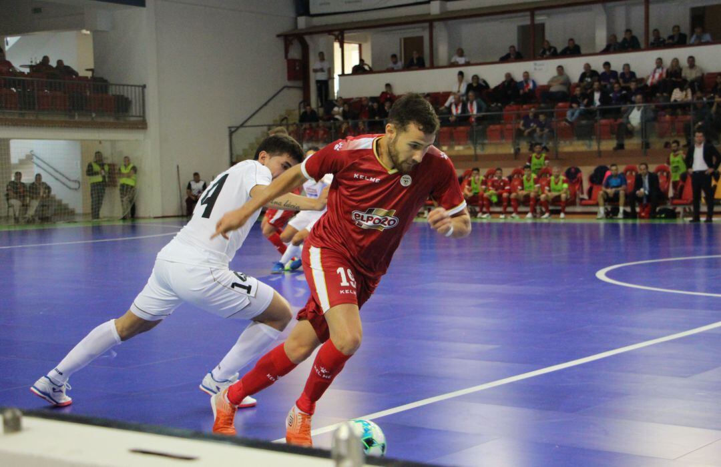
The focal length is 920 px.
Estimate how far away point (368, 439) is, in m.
4.426
